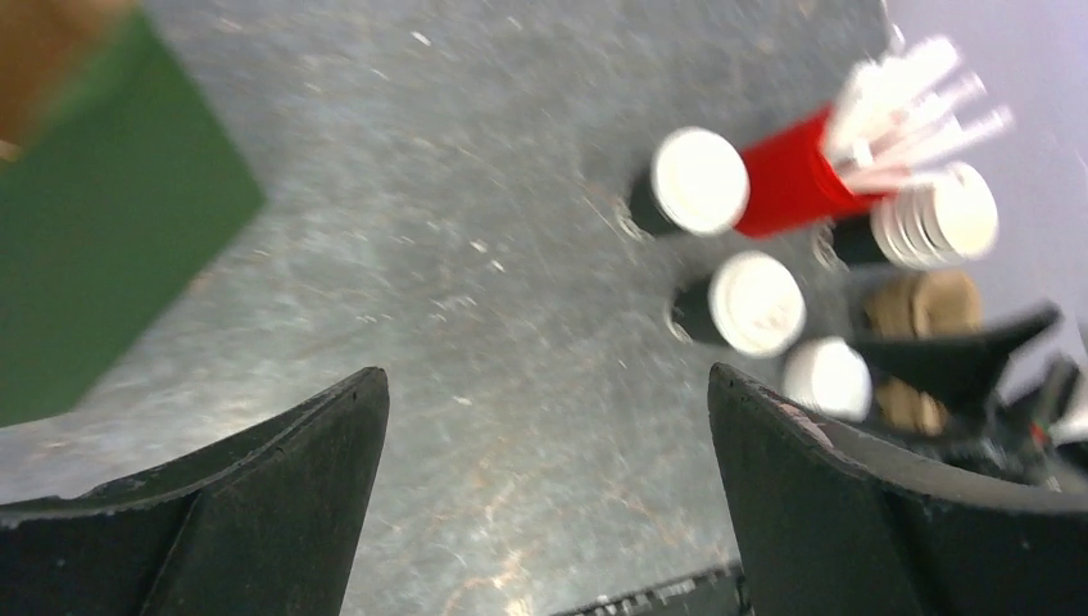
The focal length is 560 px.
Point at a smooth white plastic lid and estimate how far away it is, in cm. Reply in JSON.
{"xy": [701, 173], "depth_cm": 47.6}
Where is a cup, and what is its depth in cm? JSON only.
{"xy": [825, 377], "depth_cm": 60.7}
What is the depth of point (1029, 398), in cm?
29.9
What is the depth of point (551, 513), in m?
0.522
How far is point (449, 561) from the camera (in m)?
0.485
